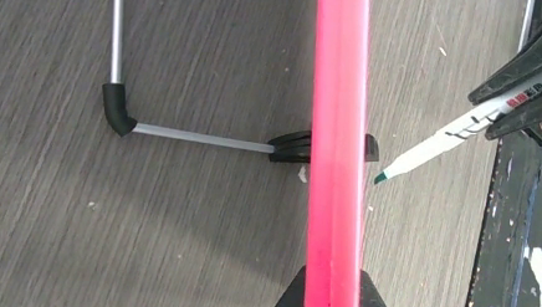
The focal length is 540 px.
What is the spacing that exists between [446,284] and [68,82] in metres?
0.31

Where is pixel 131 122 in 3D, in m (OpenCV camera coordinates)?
(-0.070, -0.015, 0.289)

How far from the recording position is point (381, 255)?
0.38 meters

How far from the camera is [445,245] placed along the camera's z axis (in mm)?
416

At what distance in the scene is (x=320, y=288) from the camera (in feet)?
0.23

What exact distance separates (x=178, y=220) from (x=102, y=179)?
4.4 cm

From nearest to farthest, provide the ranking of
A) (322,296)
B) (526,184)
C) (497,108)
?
(322,296), (497,108), (526,184)

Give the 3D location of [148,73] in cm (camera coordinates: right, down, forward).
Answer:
(-6.3, -4.1, 30.1)

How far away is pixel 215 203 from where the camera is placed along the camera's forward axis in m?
0.31

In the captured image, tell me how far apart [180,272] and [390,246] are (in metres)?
0.16

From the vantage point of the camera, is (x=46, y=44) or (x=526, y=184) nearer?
(x=46, y=44)

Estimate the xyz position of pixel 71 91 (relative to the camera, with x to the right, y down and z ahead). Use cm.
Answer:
(-9.5, -2.9, 27.8)

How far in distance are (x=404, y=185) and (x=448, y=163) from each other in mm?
58

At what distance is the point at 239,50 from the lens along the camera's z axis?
0.34 meters

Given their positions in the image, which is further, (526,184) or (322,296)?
(526,184)

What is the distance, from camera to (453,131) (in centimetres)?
23.4

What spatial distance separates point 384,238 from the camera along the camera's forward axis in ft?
1.25

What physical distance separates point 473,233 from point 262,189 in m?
0.21

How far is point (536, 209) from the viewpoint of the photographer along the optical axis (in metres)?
0.50

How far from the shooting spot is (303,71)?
36.0 cm

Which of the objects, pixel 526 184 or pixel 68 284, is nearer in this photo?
pixel 68 284

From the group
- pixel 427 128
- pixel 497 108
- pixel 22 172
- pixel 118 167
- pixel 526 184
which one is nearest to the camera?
pixel 497 108

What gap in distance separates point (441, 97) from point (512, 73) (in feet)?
0.73
